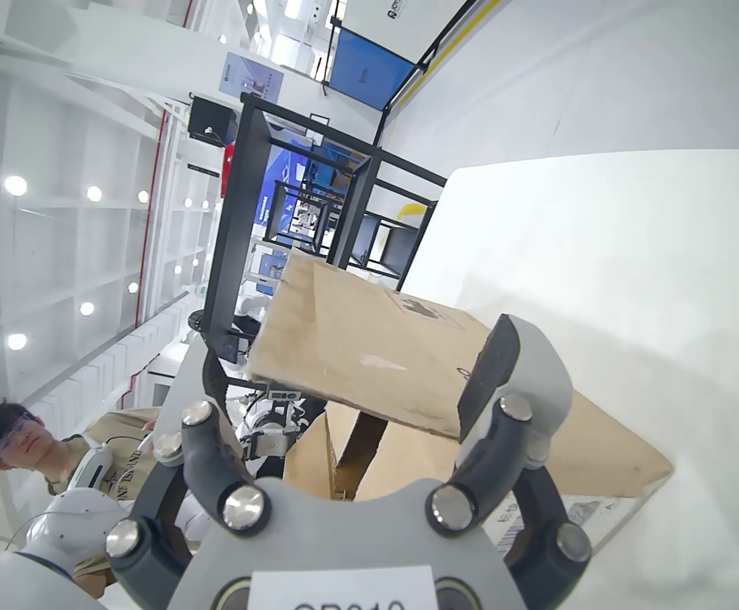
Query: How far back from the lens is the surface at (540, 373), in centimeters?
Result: 7.8 centimeters
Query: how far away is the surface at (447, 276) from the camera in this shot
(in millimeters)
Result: 521 millimeters
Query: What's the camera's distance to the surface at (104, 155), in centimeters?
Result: 326.6 centimeters
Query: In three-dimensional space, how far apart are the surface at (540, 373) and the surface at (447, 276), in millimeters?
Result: 462 millimeters
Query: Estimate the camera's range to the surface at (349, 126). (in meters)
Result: 3.450 meters
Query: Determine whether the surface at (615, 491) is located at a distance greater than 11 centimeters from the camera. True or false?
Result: True
